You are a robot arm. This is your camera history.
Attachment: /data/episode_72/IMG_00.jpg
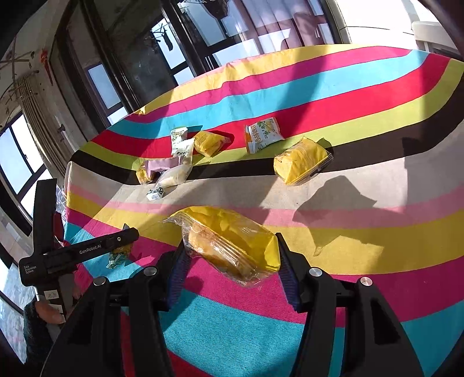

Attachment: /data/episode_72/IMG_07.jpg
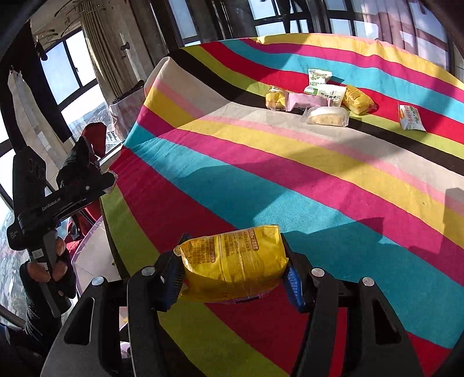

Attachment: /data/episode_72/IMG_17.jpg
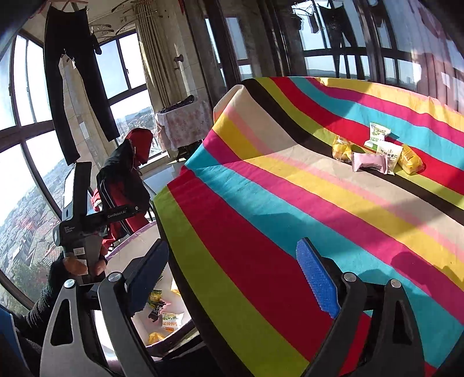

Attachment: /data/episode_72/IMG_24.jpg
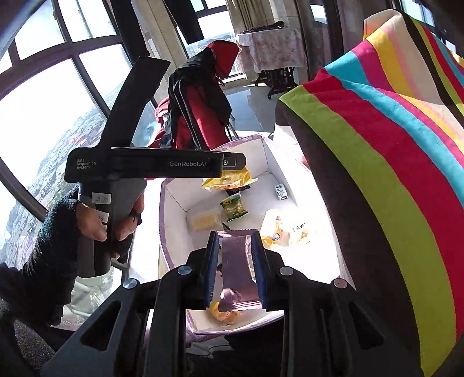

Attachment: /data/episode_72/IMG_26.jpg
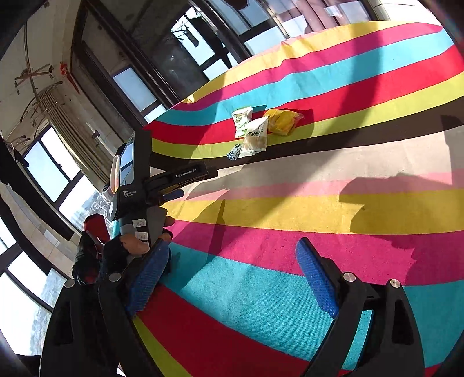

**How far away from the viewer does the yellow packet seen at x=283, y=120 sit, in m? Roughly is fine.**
About 0.29 m.

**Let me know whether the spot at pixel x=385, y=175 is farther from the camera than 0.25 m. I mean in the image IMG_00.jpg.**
No.

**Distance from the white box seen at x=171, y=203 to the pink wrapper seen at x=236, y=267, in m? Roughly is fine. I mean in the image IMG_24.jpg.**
About 0.31 m.

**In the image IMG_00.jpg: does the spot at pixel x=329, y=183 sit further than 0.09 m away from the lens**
Yes.

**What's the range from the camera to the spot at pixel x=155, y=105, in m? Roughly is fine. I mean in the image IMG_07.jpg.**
About 0.34 m.

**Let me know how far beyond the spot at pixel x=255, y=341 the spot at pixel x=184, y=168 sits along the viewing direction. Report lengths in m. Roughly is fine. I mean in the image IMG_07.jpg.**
About 0.16 m.

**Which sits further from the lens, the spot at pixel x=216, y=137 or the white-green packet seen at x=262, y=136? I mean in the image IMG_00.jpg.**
The spot at pixel x=216, y=137.

